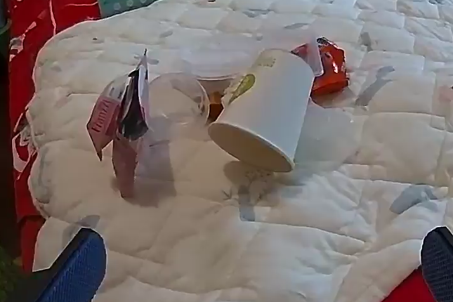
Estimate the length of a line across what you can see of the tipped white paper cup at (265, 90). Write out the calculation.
Physical size ≈ 9.6 cm
Edge pixels: (247, 164), (276, 50)
Size in the image = √((276 − 247)² + (164 − 50)²) = 118 px
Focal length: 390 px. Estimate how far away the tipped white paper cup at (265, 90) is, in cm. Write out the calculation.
Distance = focal length × physical size ÷ size in the image = 390 × 9.6 ÷ 118 = 31.7 cm
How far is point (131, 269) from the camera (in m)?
0.27
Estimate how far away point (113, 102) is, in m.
0.32
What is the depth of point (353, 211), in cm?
29.2
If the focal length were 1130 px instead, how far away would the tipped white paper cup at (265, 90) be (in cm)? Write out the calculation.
Distance = focal length × physical size ÷ size in the image = 1130 × 9.6 ÷ 118 = 91.9 cm
